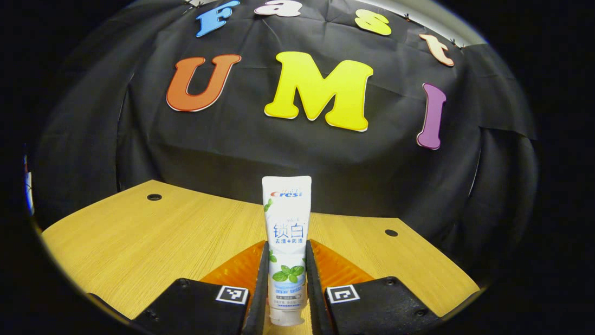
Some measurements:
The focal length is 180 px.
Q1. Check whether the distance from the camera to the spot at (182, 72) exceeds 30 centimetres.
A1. Yes.

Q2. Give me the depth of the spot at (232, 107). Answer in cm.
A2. Approx. 51.0 centimetres.

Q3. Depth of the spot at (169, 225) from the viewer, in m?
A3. Approx. 0.295 metres.

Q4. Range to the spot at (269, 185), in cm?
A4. Approx. 12.8 centimetres.

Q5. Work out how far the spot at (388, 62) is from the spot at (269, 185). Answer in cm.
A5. Approx. 72.8 centimetres.

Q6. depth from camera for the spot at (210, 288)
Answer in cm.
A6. Approx. 5.7 centimetres.

